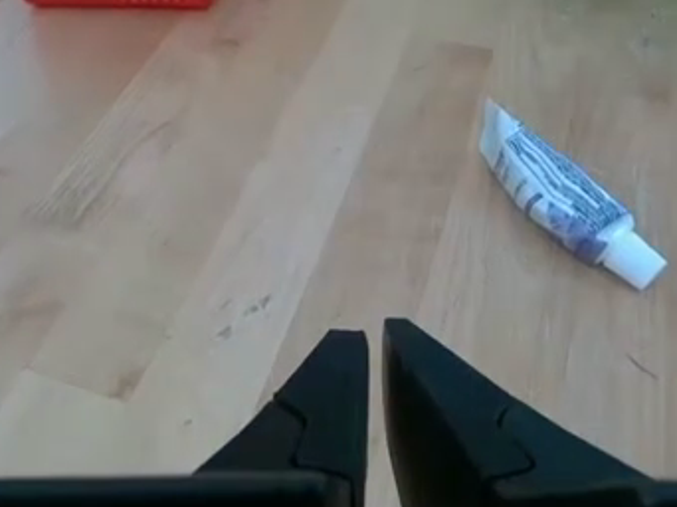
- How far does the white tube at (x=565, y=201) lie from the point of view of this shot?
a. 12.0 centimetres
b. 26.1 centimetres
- b.
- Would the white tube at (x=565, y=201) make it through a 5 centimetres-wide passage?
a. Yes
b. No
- a.
